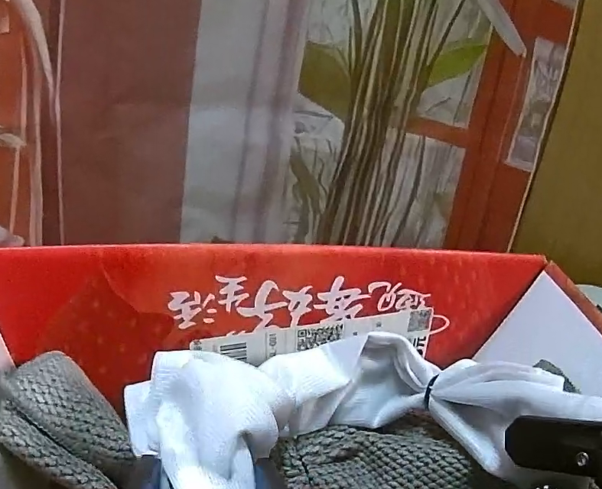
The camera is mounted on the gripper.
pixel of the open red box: [77, 284]
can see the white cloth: 1
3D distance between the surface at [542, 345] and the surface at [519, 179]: 387 mm
